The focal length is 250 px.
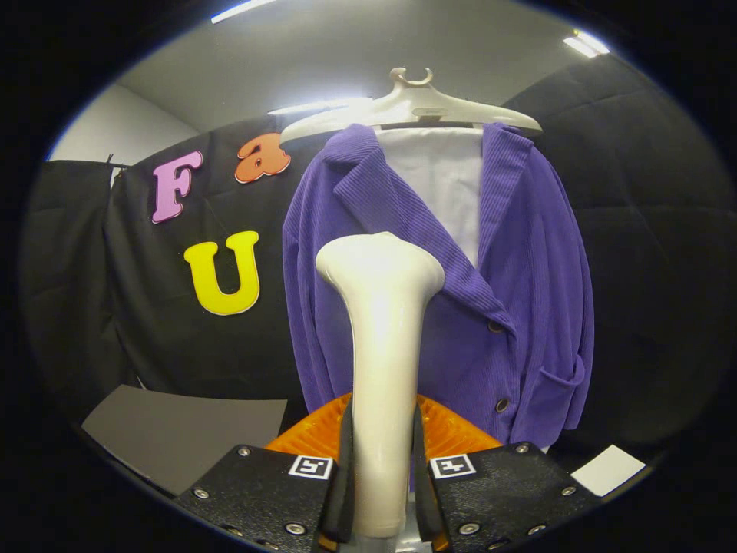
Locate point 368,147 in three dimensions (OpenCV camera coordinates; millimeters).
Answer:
(-2, -143, 214)

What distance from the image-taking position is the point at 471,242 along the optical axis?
24.3cm

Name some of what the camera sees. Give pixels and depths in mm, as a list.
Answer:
- hanging purple corduroy jacket (520,292): 237 mm
- glossy white plastic garment steamer (381,307): 124 mm

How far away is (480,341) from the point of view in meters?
0.235

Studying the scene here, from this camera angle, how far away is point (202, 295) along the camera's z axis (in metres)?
0.768

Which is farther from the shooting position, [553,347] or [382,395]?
[553,347]

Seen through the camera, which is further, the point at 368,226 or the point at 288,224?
the point at 288,224

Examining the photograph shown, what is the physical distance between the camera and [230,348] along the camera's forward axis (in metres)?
0.784

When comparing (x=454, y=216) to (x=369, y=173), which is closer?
(x=369, y=173)

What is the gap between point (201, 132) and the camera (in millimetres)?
748

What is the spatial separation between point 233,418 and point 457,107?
636mm

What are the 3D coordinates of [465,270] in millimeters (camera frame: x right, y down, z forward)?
(89, -7, 218)

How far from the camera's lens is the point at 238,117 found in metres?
0.784

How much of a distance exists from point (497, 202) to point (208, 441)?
1.754ft

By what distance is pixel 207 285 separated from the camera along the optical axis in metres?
0.774

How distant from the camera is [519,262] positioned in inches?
9.30

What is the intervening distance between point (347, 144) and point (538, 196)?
22.1cm

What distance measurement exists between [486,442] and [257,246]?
880 millimetres
